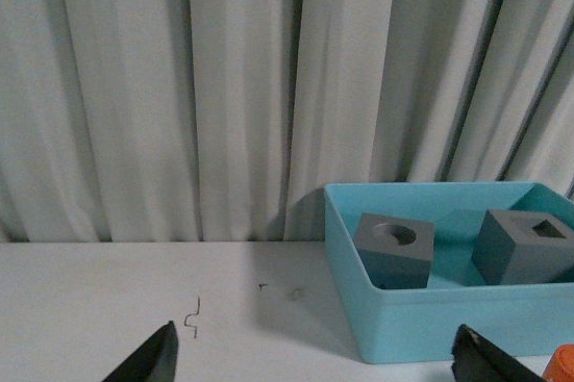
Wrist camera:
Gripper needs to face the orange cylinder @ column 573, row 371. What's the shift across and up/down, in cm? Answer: 23.3 cm right / 18.3 cm down
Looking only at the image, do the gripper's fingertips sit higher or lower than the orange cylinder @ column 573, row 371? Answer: higher
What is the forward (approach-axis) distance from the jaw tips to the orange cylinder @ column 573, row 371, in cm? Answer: 15.3 cm
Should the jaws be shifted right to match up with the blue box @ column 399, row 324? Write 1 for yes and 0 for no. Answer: 1
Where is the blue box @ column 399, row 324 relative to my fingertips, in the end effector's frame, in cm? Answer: 11.5 cm right / 19.3 cm down / 22.1 cm forward
